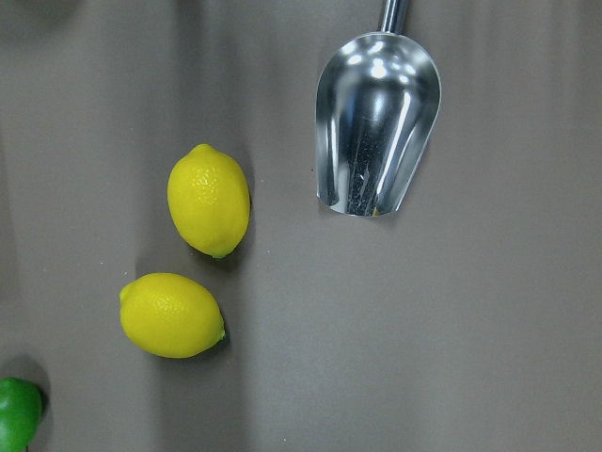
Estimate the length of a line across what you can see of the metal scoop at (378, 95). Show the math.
Real size ≈ 14.8 cm
Opposite edges: (378, 31), (378, 215)
Apparent size = 215 - 31 = 184 px
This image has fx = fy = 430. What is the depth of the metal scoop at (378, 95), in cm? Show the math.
Depth = focal length * real size / apparent size = 430 * 14.8 / 184 = 34.6 cm
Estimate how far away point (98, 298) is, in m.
0.414
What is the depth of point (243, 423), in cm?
42.3
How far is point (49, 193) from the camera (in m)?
0.404
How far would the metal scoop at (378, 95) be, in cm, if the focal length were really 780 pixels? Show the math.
Depth = focal length * real size / apparent size = 780 * 14.8 / 184 = 62.7 cm
